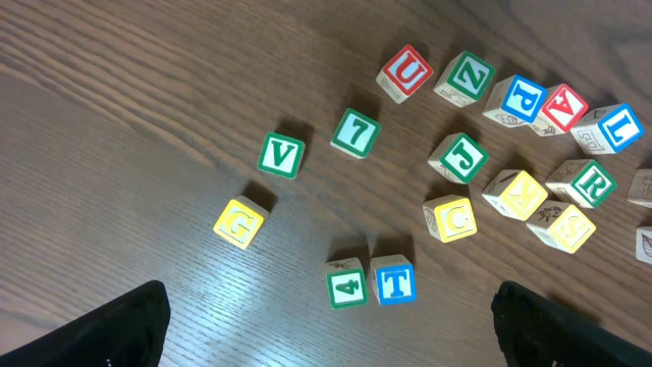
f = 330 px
In a horizontally mirrored copy of this shot, the yellow cube at (242, 217) sits on which side of the B-sided cube at (560, 224), right or left?
right
Which direction, right or left, should a viewer glance to move from the yellow cube at (242, 217) over to the B-sided cube at (560, 224) in this picture?
right
